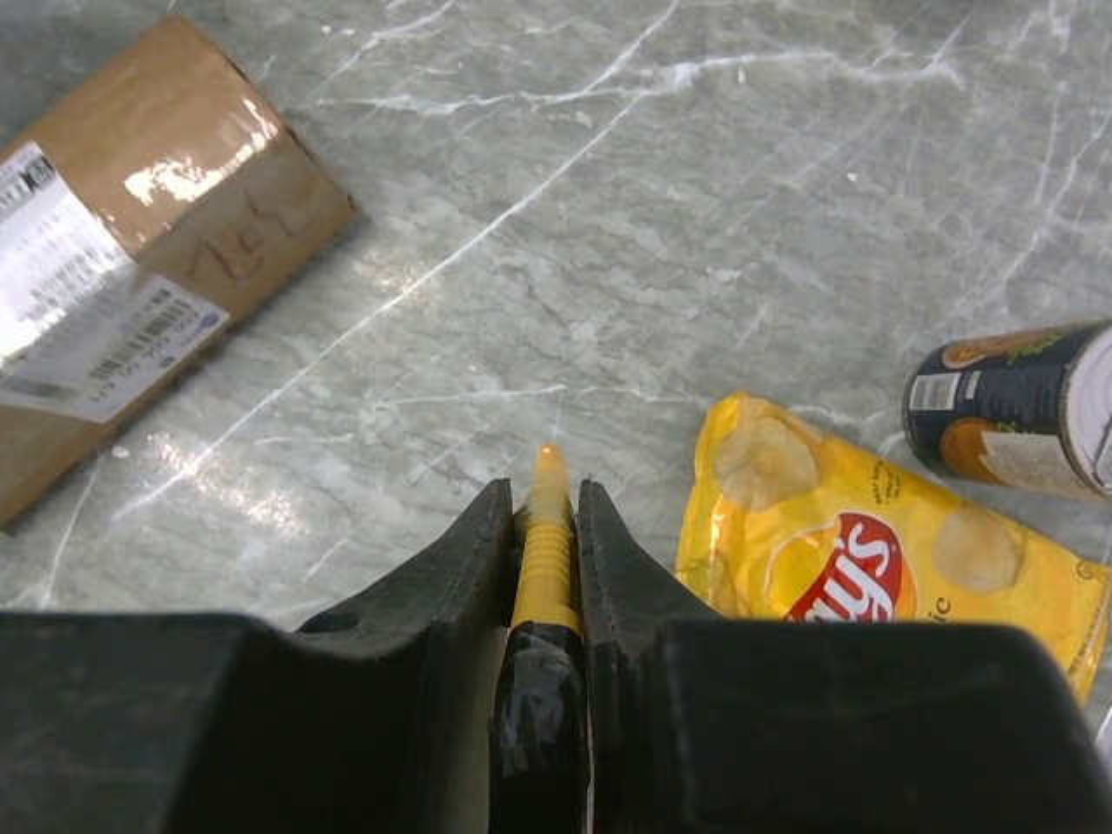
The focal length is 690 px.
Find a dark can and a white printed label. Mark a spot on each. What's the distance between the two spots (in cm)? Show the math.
Dark can: pixel (1010, 409), depth ≈ 27.4 cm
White printed label: pixel (94, 329), depth ≈ 25.9 cm
Offset in the image plane ≈ 36.1 cm
Depth offset = 27.4 − 25.9 = 1.5 cm
Total distance = √(offset in the image plane² + depth offset²) = √(36.1² + 1.5²) = 36.1 cm
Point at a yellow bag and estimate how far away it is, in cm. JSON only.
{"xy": [805, 529], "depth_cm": 31.1}
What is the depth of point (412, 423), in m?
0.334
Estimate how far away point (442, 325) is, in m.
0.335
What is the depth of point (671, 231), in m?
0.344
